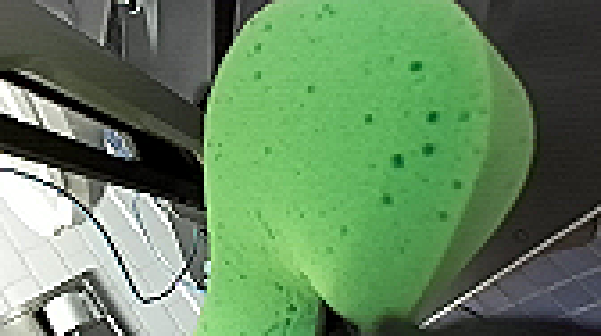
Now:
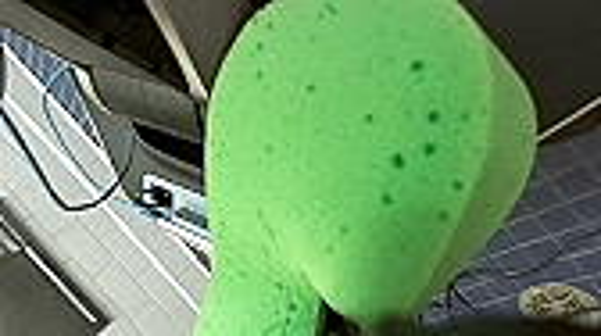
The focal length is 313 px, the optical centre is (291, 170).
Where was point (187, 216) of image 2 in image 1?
hidden
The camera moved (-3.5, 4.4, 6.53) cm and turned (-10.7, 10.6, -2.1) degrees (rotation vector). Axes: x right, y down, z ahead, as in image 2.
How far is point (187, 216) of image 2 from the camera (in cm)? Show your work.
Match in image 1: hidden, so can't triangulate
Depth ≈ 40.5 cm
